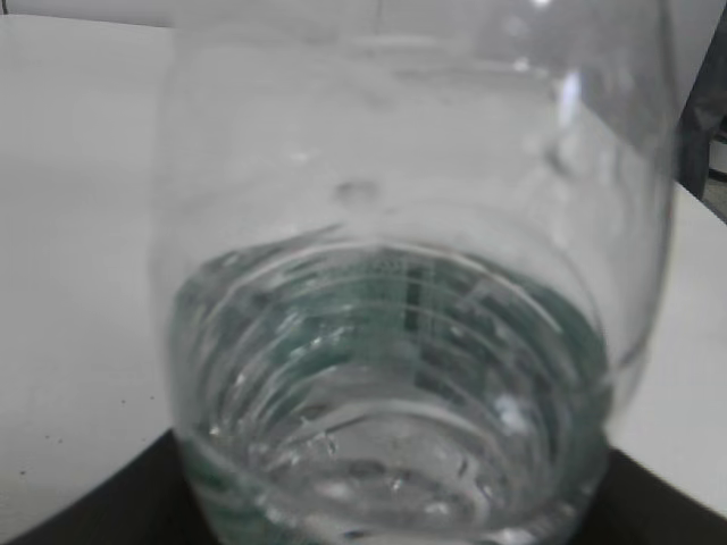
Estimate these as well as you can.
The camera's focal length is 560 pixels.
Question: Point (686, 386) or point (282, 140), which one's closer?
Answer: Point (686, 386).

Question: What is the distance between point (28, 101) and point (384, 191), measured point to point (cm)?
Answer: Close to 25.6 cm.

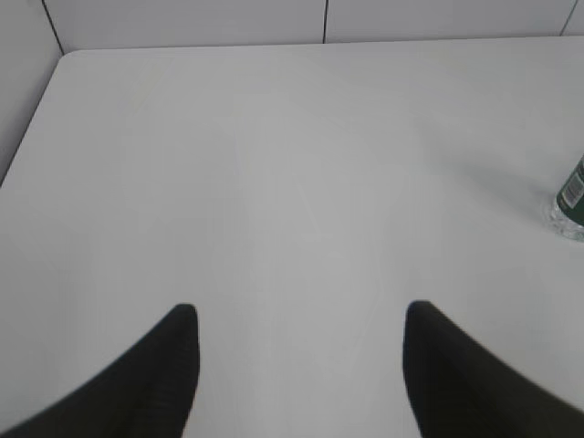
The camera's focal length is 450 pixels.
Question: Point (192, 245) or point (24, 26), which one's closer?
Answer: Point (192, 245).

Question: What is the distance between point (252, 229) and point (24, 26), measured point to point (cm)?
Answer: Close to 42.6 cm.

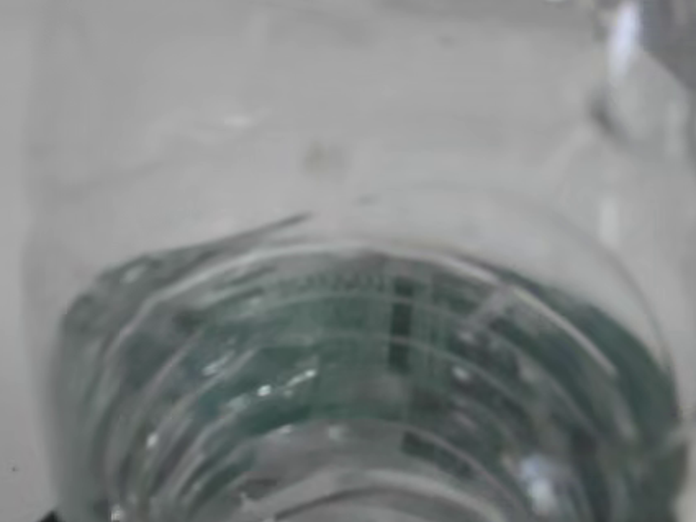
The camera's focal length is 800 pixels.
Question: Point (628, 313) or point (0, 483), which one's closer?
Answer: Point (0, 483).

Question: What is the distance between point (238, 161) and point (678, 269), measured point to point (cm)?
Answer: Close to 16.8 cm.

